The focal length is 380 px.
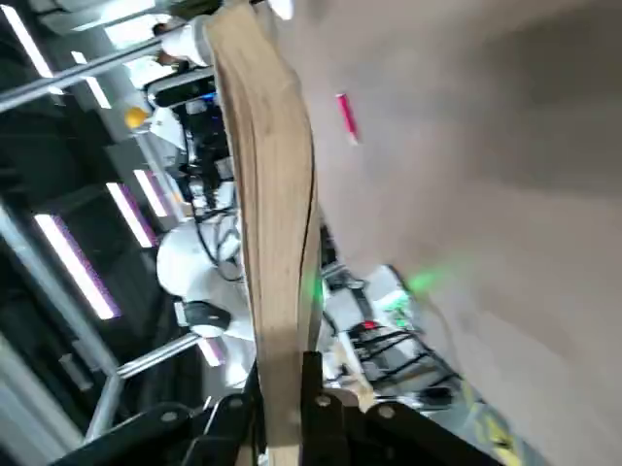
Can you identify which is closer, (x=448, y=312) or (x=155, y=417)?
(x=155, y=417)

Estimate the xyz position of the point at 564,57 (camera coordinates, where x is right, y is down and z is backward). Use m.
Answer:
(0.245, -0.172, -0.363)

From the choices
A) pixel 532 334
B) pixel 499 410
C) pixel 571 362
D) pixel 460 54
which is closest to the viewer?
pixel 460 54

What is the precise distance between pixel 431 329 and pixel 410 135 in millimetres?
577

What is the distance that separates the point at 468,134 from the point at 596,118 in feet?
0.625

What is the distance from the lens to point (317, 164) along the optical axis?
1.395 meters

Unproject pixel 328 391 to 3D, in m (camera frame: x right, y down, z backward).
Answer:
(0.006, 0.053, -0.127)

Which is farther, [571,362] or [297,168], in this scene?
[571,362]

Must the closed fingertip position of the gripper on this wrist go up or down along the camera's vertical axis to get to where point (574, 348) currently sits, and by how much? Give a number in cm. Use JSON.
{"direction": "down", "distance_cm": 10.6}

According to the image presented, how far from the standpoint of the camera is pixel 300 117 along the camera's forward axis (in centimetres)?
12.2

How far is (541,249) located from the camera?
19.84 inches

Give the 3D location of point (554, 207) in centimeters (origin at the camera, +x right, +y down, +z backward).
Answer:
(29.4, -3.3, -45.3)

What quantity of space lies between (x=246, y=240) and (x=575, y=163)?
0.421 meters

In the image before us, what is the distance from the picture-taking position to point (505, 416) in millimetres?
839

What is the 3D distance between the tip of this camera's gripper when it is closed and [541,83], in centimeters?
41.1

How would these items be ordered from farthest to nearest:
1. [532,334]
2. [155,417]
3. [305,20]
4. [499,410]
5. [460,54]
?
1. [305,20]
2. [499,410]
3. [532,334]
4. [460,54]
5. [155,417]

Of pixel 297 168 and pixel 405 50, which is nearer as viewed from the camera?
pixel 297 168

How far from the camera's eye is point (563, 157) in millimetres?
412

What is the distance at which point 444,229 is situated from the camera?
2.374 feet

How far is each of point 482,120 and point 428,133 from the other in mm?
138

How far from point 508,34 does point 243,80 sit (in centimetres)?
41.6

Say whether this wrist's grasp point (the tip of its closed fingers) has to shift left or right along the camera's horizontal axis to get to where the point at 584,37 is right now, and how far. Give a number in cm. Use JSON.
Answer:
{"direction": "right", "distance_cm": 25.5}

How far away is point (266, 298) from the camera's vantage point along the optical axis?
123mm

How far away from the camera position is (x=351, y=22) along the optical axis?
717mm

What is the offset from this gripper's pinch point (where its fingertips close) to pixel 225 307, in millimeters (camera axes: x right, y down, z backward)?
(-194, 116, -728)

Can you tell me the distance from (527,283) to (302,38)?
808 millimetres

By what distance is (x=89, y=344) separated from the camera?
1571 mm
